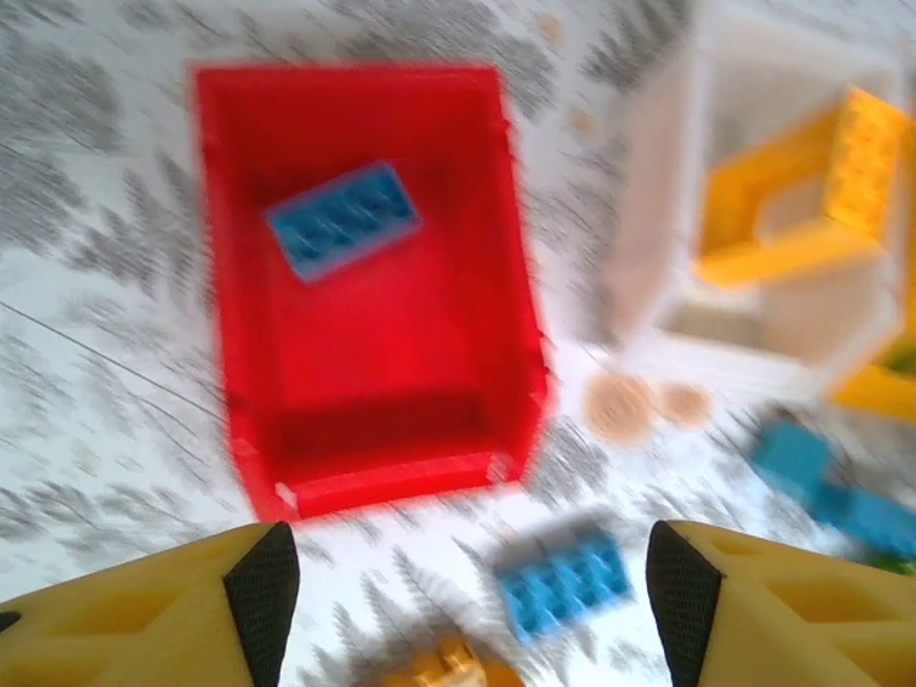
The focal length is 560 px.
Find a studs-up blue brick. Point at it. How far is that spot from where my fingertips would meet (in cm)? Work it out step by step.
Where the fingertips would meet: pixel (473, 548), depth: about 9.4 cm
Studs-up blue brick: pixel (341, 221), depth: about 26.0 cm
Ahead = object depth - fingertip depth = 26.0 - 9.4 = 16.6 cm
Right of the fingertips: about -5.9 cm
Down from the fingertips: about -9.2 cm
Straight-line distance = sqrt(ahead^2 + right^2 + down^2) = sqrt(16.6^2 + (-5.9)^2 + (-9.2)^2) = 19.9 cm
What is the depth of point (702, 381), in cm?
28.6
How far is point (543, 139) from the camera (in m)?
0.314
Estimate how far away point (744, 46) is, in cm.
27.4
